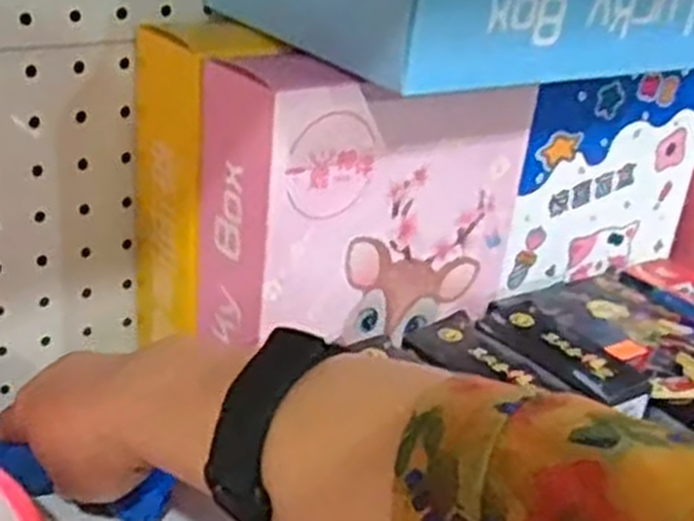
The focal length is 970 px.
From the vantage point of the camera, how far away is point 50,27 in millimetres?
466

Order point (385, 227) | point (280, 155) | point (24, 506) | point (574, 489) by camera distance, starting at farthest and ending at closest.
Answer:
point (385, 227) → point (280, 155) → point (24, 506) → point (574, 489)

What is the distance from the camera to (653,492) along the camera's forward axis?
8.59 inches

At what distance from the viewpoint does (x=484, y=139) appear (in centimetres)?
48.9

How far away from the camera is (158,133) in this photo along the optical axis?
0.495 metres

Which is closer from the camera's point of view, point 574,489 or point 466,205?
point 574,489

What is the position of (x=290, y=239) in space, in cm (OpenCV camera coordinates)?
(-2.6, -0.9, 43.7)

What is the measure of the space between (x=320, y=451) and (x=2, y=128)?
265 millimetres

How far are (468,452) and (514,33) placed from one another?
236 mm

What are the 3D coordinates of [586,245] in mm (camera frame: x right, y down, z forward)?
(141, -8, 588)

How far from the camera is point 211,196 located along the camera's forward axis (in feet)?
1.519

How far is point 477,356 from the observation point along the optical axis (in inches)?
17.24

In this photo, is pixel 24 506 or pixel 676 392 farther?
pixel 676 392

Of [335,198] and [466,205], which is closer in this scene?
[335,198]

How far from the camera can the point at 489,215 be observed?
1.696ft

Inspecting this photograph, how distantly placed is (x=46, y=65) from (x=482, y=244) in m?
0.238

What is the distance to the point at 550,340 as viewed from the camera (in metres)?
0.458

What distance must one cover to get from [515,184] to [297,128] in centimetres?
15.4

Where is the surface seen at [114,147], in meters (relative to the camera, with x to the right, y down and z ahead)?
(-0.123, -0.059, 0.511)

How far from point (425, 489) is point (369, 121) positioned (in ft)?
0.733

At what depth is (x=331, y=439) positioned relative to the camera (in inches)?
11.52

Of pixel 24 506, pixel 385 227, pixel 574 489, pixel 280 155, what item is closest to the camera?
pixel 574 489
